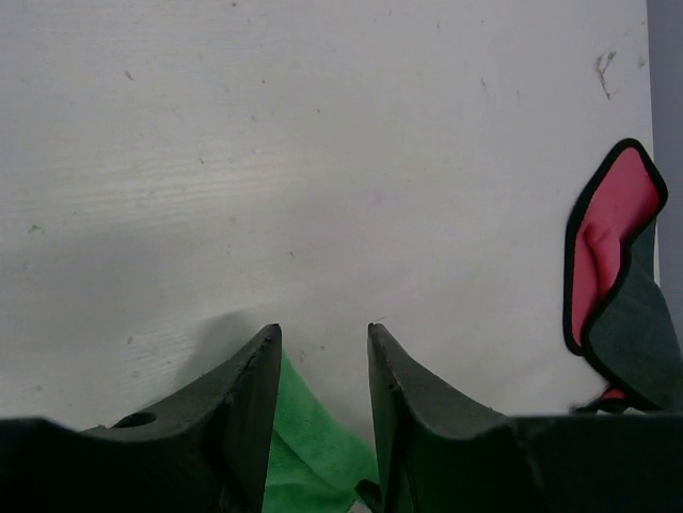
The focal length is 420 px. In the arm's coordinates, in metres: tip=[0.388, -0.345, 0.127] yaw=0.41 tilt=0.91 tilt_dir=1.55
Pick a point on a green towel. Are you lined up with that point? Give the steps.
Green towel: pixel (318, 462)
Where the gripper would land if it went straight down: (242, 293)
Gap right in the image ≈ 0.042 m
Gap up in the image ≈ -0.106 m
Image right, in the arm's axes = (cos(yaw), sin(yaw)) = (cos(0.41), sin(0.41)) = (0.917, 0.399)
Image up, in the arm's axes = (-sin(yaw), cos(yaw)) = (-0.399, 0.917)
Move = gap right × image right + gap up × image up = 0.042 × (0.917, 0.399) + (-0.106) × (-0.399, 0.917) = (0.081, -0.080) m
Target = tip + move = (0.388, -0.345) + (0.081, -0.080) = (0.469, -0.425) m
Distance to move = √(0.081² + (-0.080)²) = 0.114 m
Lined up (within 0.02 m)? 0.114 ≥ 0.02, so no
